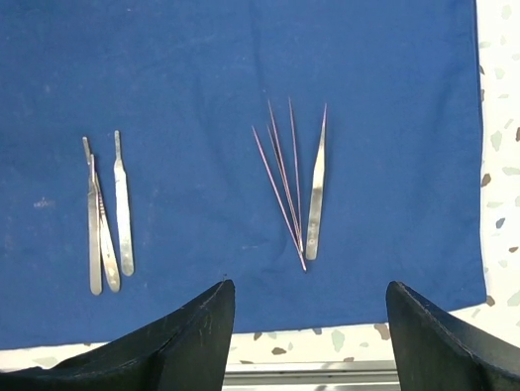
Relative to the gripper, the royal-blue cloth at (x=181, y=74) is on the left.
